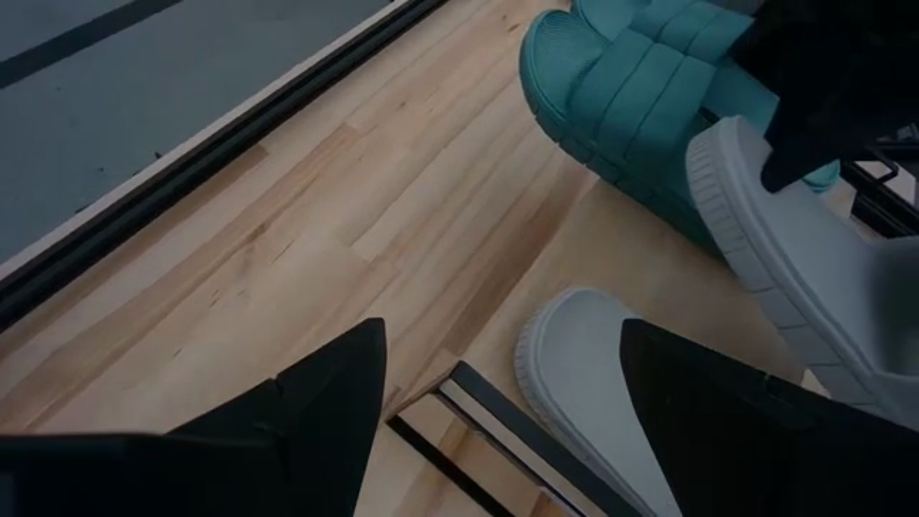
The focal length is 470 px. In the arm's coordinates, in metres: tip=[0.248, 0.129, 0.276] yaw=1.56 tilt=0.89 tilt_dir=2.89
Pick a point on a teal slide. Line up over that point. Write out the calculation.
Teal slide: pixel (633, 81)
Spot straight below the gripper: (370, 464)
Gap right in the picture ≈ 0.131 m
Gap up in the picture ≈ 0.221 m
Picture right, in the arm's axes = (cos(yaw), sin(yaw)) = (cos(1.56), sin(1.56)) = (0.011, 1.000)
Picture up, in the arm's axes = (-sin(yaw), cos(yaw)) = (-1.000, 0.011)
Move = gap right × picture right + gap up × picture up = 0.131 × (0.011, 1.000) + 0.221 × (-1.000, 0.011) = (-0.220, 0.133) m
New position = tip + move = (0.248, 0.129) + (-0.220, 0.133) = (0.028, 0.262) m
Distance to move = √((-0.220)² + 0.133²) = 0.257 m
Lined up already (within 0.02 m)? 0.257 ≥ 0.02, so no
